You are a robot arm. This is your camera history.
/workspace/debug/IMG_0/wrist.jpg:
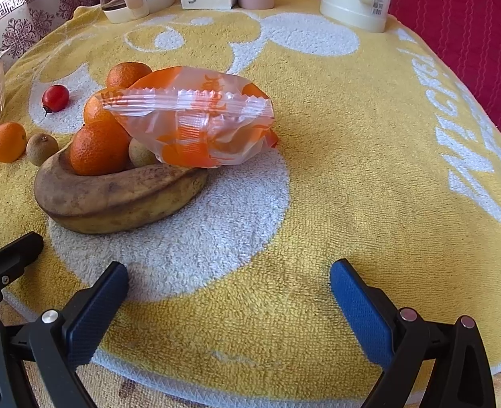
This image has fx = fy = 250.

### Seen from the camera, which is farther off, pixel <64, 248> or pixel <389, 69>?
pixel <389, 69>

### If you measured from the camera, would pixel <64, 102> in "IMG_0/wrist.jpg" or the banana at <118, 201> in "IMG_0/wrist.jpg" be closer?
the banana at <118, 201> in "IMG_0/wrist.jpg"

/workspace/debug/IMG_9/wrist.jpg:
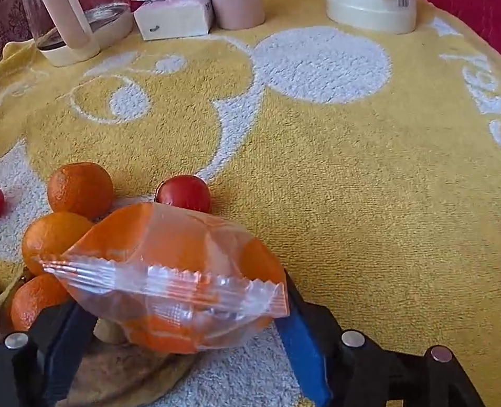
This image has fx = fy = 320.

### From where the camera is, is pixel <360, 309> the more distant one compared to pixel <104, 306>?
yes

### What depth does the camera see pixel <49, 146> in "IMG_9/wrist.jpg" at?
23.6 cm

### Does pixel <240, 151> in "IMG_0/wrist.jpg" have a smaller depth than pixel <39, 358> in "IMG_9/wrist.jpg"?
no

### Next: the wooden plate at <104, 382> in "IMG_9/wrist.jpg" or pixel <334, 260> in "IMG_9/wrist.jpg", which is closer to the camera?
the wooden plate at <104, 382> in "IMG_9/wrist.jpg"

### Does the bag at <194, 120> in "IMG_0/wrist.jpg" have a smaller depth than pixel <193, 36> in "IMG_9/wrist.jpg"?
yes

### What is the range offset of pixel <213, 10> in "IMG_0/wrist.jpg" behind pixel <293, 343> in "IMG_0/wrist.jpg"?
22.3 cm

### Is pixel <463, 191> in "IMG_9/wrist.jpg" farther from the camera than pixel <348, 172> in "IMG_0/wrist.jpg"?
yes

